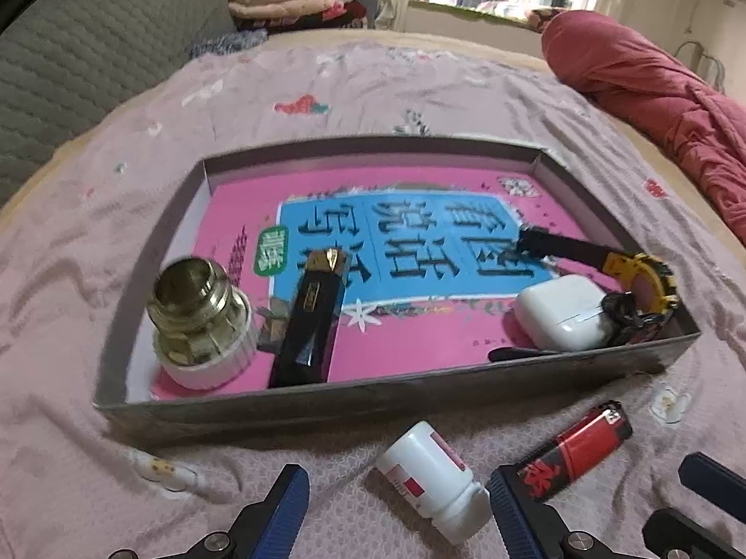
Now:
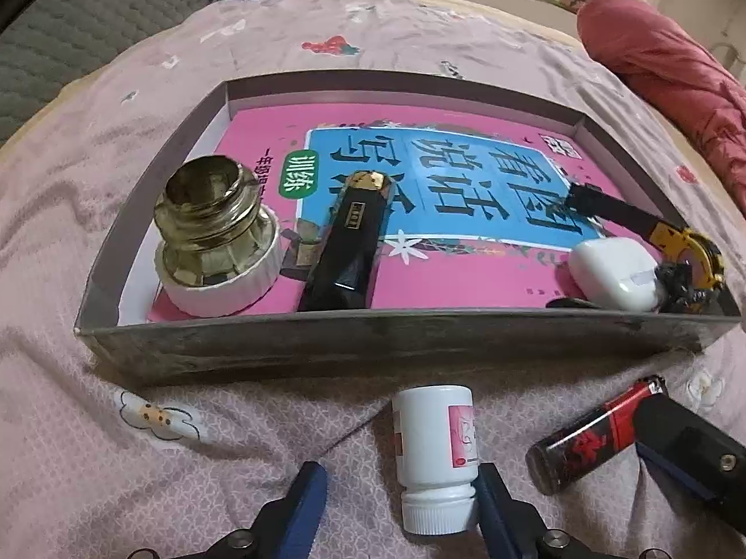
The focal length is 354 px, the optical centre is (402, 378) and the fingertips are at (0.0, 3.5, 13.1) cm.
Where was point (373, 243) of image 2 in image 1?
[328, 320]
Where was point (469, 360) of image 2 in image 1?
[422, 411]
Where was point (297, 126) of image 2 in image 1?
[269, 200]
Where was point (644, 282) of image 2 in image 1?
[588, 318]
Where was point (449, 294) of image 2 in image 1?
[399, 356]
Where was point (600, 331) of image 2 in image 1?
[549, 370]
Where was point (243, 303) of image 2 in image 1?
[227, 377]
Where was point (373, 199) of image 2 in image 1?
[327, 279]
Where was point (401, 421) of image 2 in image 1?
[362, 468]
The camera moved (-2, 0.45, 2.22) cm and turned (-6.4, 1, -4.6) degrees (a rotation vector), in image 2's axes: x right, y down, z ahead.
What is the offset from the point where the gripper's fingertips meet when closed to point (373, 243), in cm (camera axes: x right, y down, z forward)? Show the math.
In image 1: (328, 320)
Lens distortion: small
With the camera's turn undone = (328, 320) rotated by (6.4, -1, 4.6) degrees = (326, 272)
Disparity in x = 326 - 373 = -47 px
Pixels from centre = 326 - 402 = -76 px
Depth = (focal length × move right - pixels from centre × move ahead) / disparity = (354 × (-2) - (-76) × 2.22) / (-47) = (-708 - (-168.72)) / (-47) = -539.28 / (-47) = 11.5 cm
Right of the camera ≈ -1.0 cm
Down from the camera ≈ -4.6 cm
From the fingertips = (right, down, depth) - fingertips = (-1.0, -4.6, 11.5) - (0.0, 3.5, 13.1) = (-1.0, -8.1, -1.6) cm
If I closed now, would that point be between the fingertips? no
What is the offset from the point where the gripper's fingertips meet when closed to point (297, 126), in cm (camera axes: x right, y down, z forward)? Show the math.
In image 1: (269, 200)
Lens distortion: too large to triangulate
Depth ≈ 18.1 cm
Right of the camera ≈ -6.9 cm
Down from the camera ≈ -16.5 cm
From the fingertips = (right, down, depth) - fingertips = (-6.9, -16.5, 18.1) - (0.0, 3.5, 13.1) = (-6.9, -20.0, 5.0) cm
If I closed now, would that point be between the fingertips? no
